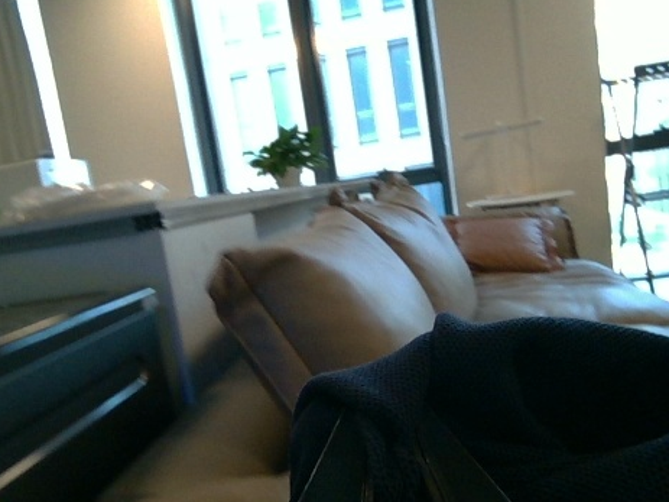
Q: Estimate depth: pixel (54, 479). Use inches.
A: Approximately 21.1 in.
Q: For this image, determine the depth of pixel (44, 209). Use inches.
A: 34.6 in from the camera.
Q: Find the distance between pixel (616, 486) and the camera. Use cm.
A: Its depth is about 8.0 cm.
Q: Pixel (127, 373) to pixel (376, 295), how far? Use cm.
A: Around 32.2 cm.
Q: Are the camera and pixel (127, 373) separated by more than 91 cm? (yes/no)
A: No
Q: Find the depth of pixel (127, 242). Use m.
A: The camera is 0.858 m from pixel (127, 242).
